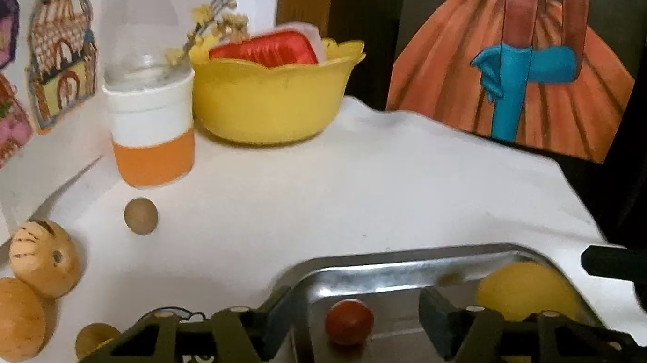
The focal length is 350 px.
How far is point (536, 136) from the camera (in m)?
0.72
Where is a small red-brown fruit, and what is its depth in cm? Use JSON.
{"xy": [348, 323], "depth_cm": 17.0}
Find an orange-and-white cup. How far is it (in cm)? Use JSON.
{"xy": [150, 129], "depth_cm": 23.8}
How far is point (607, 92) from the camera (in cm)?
63.5
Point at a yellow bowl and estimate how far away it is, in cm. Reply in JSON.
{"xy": [270, 96], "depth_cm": 29.1}
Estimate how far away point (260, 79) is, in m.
0.27
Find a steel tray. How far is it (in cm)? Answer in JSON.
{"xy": [400, 259], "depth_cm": 22.0}
